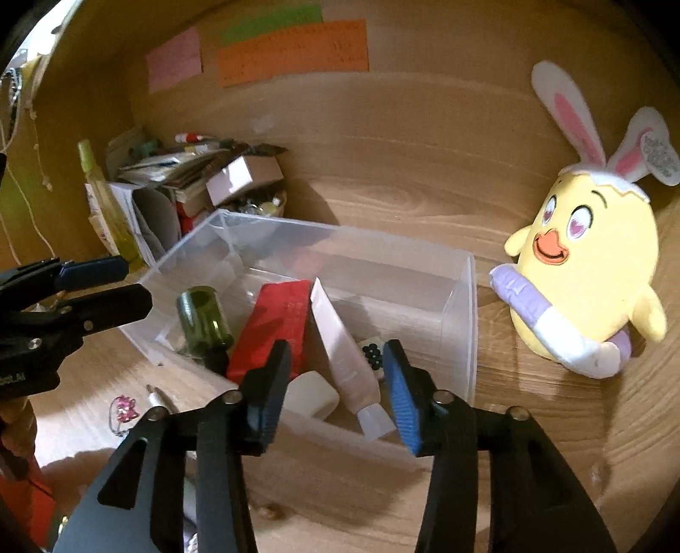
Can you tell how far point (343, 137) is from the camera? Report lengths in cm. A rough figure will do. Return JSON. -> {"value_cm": 28}
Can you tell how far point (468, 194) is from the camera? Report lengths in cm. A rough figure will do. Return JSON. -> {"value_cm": 26}
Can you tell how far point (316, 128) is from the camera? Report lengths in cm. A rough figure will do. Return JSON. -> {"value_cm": 28}
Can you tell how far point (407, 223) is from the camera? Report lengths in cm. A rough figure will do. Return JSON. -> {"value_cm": 32}
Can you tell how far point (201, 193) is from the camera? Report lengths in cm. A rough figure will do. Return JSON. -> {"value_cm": 30}
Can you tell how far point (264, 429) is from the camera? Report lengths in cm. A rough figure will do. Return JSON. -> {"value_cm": 6}
